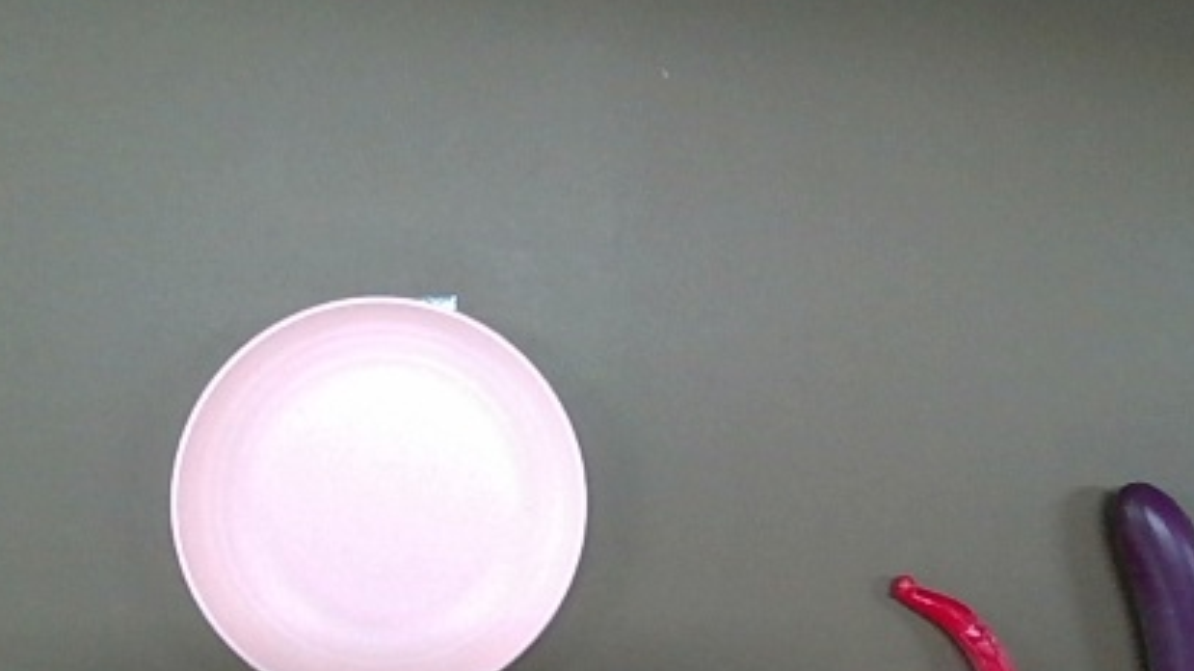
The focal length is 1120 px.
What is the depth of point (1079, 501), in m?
0.596
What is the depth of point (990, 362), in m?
0.589
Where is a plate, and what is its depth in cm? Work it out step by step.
Position in the image: (377, 507)
Edge pixels: (172, 503), (585, 503)
Span in pixels = 585 - 172 = 413 px
Actual span ≈ 19.8 cm
Depth = focal length × actual span / span in pixels = 1120 × 19.8 / 413 = 53.7 cm
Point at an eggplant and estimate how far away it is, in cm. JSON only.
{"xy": [1166, 565], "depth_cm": 56.9}
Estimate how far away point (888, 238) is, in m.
0.583
